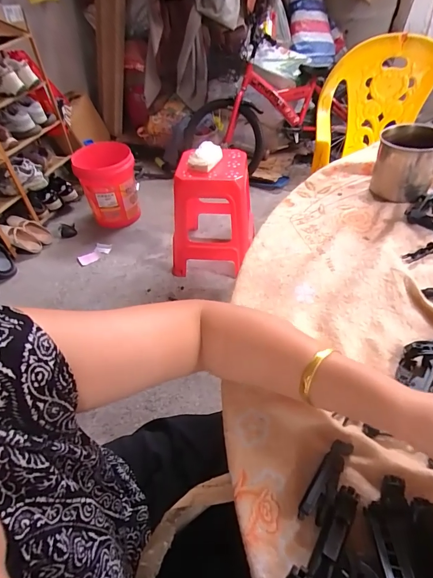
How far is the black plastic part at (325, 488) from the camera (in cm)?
29.0
